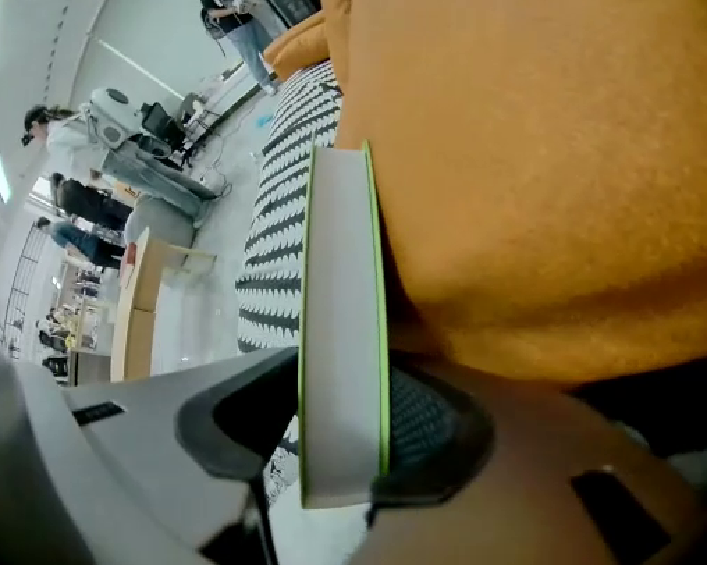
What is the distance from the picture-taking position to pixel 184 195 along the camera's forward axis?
4.349 ft

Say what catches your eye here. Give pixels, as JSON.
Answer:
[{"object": "book", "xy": [341, 313]}]

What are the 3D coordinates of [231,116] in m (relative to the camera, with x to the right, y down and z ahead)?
(-1.757, -2.356, 2.163)

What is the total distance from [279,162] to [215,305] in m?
1.06

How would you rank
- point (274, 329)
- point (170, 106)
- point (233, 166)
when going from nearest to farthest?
1. point (274, 329)
2. point (233, 166)
3. point (170, 106)

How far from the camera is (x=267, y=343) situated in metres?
0.38

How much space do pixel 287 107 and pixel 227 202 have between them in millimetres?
1117

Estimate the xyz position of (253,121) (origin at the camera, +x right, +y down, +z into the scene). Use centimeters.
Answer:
(-105.4, -168.3, 168.7)

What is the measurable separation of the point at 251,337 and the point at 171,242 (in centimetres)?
161.6

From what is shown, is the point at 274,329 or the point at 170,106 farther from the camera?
the point at 170,106

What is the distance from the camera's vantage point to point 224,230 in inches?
52.00

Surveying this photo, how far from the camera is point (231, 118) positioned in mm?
2128

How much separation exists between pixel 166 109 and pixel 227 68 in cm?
135.4

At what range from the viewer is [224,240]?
1289 mm

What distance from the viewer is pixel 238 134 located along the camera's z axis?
177.5 centimetres

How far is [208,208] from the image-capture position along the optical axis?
1.51 meters

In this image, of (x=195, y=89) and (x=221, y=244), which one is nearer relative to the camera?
(x=221, y=244)

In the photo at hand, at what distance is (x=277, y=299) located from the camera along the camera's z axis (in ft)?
1.25
